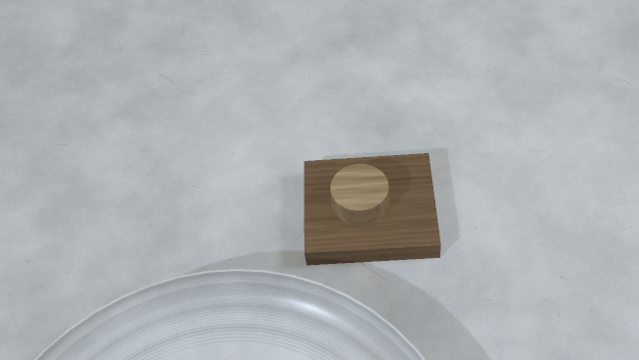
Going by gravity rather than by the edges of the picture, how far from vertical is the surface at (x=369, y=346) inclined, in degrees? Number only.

57

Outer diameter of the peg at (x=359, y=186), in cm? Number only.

3.6

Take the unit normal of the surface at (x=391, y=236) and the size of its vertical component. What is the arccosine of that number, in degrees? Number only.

0

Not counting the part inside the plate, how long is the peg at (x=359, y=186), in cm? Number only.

1.6

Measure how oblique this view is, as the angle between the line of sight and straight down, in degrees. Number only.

38

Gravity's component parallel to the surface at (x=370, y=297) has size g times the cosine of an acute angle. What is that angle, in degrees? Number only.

90

